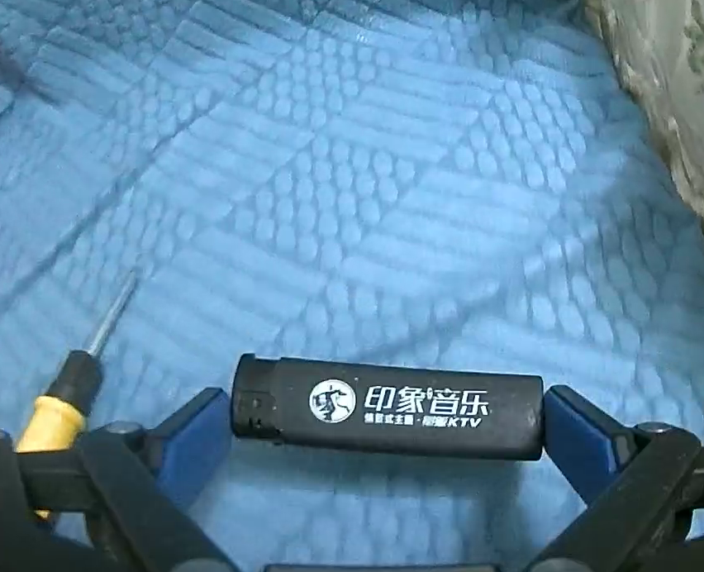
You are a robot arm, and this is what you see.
Q: Which has the larger distance to the camera, point (238, 140) or point (60, 342)?
A: My answer is point (238, 140).
Q: quick check: point (527, 11) or point (440, 367) closer to cam?
A: Point (440, 367) is nearer.
Q: Range to point (644, 8)?
A: Depth: 22.4 centimeters.
Q: How much distance separates the camera from point (204, 299)?
A: Point (204, 299) sits about 22.8 centimeters away.
Q: Is point (694, 335) at less than 8 centimeters from the camera? Return a boolean.
A: False
Q: Please estimate how far point (527, 11) lies from point (238, 140).
A: They're about 16.4 centimeters apart.
Q: How much is the distance from point (440, 367) to point (204, 299)?
A: That's roughly 9.2 centimeters.
Q: what's the real distance point (644, 8) to point (694, 335)
A: Just about 14.2 centimeters.
